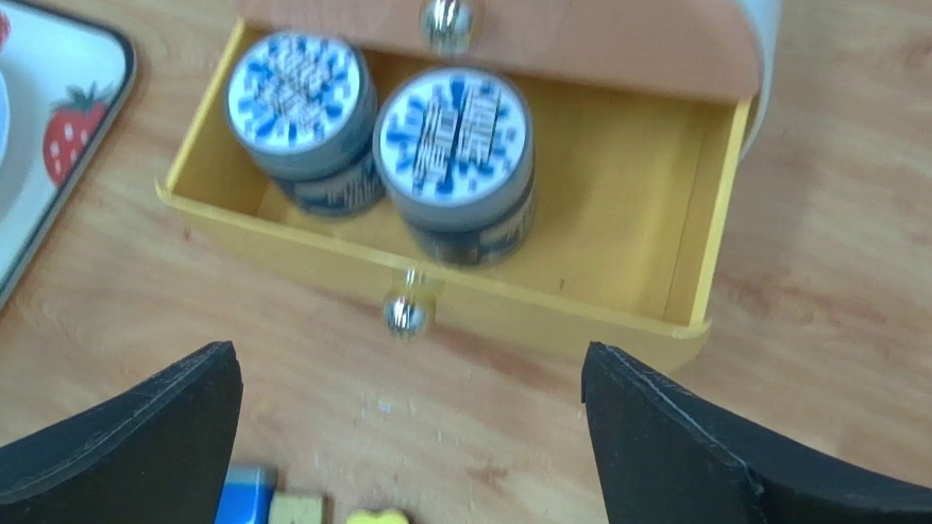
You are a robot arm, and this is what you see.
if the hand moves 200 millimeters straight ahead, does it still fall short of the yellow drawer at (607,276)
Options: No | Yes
No
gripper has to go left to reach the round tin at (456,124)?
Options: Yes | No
No
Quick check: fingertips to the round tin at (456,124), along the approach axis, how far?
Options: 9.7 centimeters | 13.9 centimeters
13.9 centimeters
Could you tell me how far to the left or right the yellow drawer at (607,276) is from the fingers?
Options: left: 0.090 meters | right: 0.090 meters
right: 0.090 meters
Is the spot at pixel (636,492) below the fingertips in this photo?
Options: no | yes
yes
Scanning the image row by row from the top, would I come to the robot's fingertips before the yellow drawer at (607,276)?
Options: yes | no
no
